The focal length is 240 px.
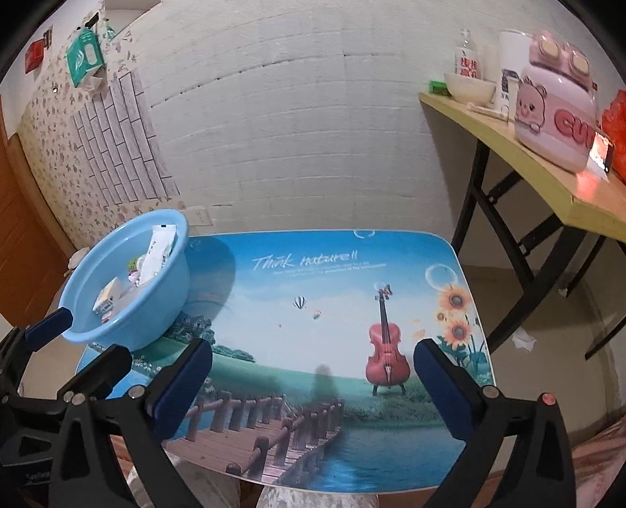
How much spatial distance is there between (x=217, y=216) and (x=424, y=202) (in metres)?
0.796

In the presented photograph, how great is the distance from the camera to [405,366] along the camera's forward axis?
217 mm

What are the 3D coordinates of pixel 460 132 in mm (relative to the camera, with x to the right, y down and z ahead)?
(434, -369, 559)

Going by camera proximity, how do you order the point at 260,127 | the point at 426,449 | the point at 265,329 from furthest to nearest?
the point at 260,127 → the point at 265,329 → the point at 426,449

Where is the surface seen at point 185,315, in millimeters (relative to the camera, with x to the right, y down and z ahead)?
(-176, 83, 295)

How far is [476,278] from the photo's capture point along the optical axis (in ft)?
3.086

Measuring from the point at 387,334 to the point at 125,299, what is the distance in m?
0.360

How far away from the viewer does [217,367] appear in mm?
235

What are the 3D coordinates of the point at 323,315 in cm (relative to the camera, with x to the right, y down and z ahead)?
(1.3, 7.2, 27.8)

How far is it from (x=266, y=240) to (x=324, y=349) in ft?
0.708

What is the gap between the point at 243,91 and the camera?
58.9cm

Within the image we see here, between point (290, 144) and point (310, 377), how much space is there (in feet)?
2.208

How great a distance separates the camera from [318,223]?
89.3 cm

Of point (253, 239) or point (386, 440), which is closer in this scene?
point (386, 440)

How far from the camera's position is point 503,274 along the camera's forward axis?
88.3 centimetres

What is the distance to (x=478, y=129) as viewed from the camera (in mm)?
245

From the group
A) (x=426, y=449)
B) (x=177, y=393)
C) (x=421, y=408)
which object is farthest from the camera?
(x=421, y=408)

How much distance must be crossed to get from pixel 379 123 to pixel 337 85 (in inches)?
6.39

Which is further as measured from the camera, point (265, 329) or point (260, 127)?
point (260, 127)

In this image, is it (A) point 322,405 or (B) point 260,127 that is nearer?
(A) point 322,405

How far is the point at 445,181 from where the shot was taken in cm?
68.0

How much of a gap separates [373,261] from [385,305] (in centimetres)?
7.7

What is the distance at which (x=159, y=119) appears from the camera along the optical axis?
0.656 meters
